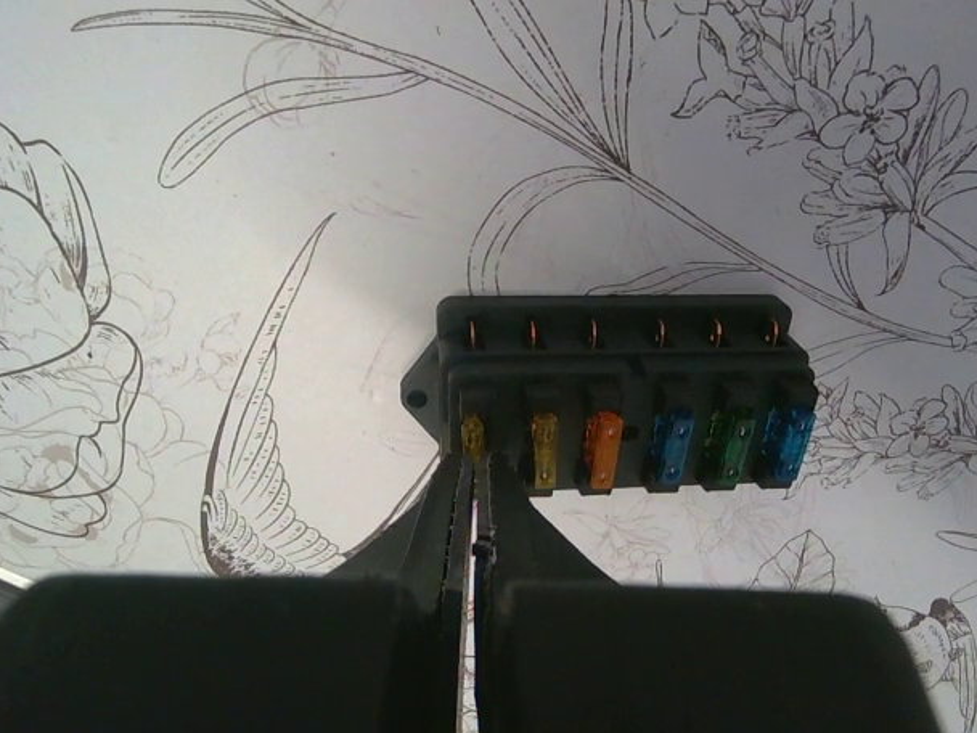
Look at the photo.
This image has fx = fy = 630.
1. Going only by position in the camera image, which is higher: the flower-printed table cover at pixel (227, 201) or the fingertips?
The flower-printed table cover at pixel (227, 201)
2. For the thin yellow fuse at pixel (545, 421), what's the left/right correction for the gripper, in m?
Right by 0.020m
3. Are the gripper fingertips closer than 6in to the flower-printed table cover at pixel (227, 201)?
Yes
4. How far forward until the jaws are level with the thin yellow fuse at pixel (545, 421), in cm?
0.5cm
